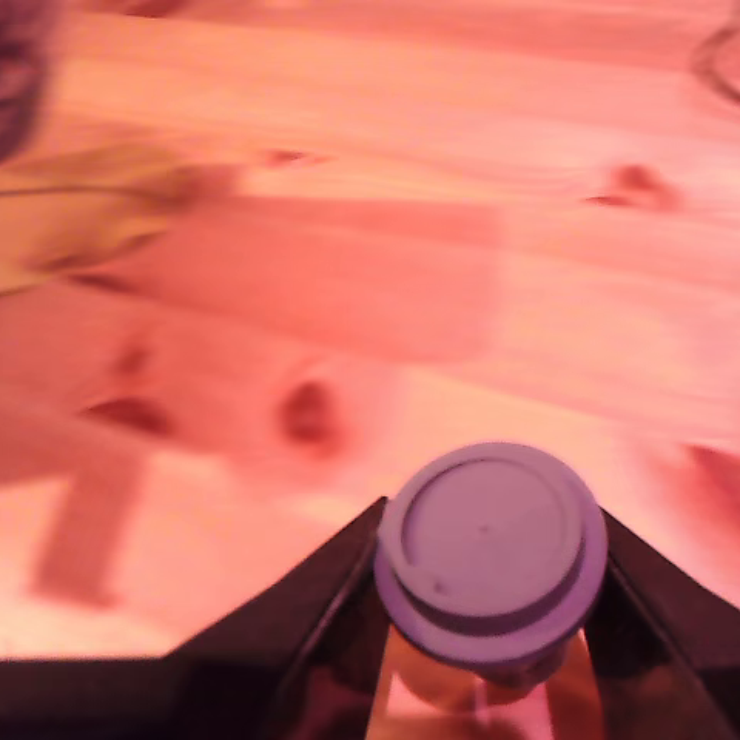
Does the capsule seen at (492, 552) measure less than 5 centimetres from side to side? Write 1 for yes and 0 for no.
1
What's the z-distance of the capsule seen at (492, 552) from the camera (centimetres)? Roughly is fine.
10 centimetres
